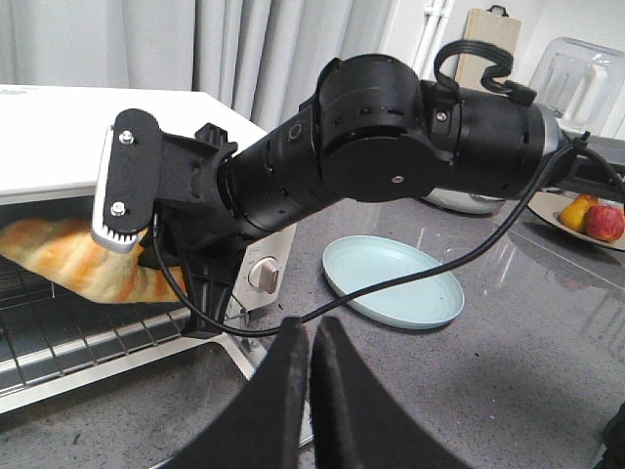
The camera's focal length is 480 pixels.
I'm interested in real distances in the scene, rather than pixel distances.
Q: Can you measure point (186, 141) to point (60, 411)?
A: About 0.29 metres apart.
Q: Tell me the distance between point (545, 42) and point (518, 122).
A: It's about 1.08 metres.
Q: How far off is point (545, 42) from whoever took this picture?
A: Estimated at 1.15 metres.
Q: Which of point (518, 122) or point (60, 411) is the shorter distance from the camera?
A: I'd say point (518, 122).
Q: Judging from the image, how far is point (513, 252) from point (272, 57)?
A: Approximately 0.50 metres.
Q: How far into the scene is point (177, 166), counting from the camera?
A: The depth is 0.27 metres.
Q: Tell me the distance between the camera and point (186, 141).
A: That's 0.28 metres.
